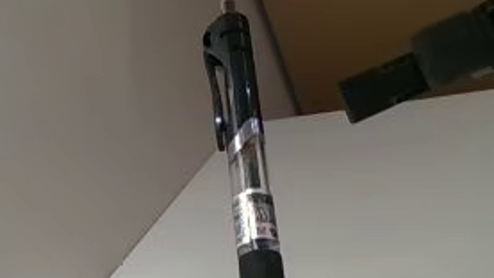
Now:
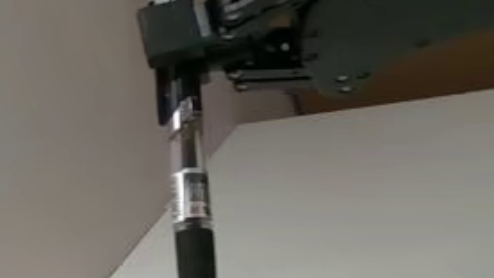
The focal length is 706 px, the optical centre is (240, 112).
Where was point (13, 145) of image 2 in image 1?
[12, 146]
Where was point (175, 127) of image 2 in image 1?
moved
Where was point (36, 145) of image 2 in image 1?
[35, 146]
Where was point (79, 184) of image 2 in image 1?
[78, 185]
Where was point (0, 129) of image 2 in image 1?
[0, 130]
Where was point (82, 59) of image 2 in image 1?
[82, 61]
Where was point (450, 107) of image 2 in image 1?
[449, 108]
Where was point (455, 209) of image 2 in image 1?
[454, 210]
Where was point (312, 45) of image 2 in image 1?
moved
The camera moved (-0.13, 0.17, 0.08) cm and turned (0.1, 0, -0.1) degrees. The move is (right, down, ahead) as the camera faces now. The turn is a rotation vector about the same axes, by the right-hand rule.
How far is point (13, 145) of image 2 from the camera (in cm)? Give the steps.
Same point in image 1: (12, 146)
Lens distortion: small
Corrected for the turn = (12, 146) rotated by (-0.1, 0, 0.1) degrees = (12, 147)
Parallax in y = 147 - 145 = 2 px, too small to triangulate
Depth ≈ 58.6 cm
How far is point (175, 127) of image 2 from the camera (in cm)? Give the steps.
Same point in image 1: it moved, so can't triangulate
Depth ≈ 21.2 cm
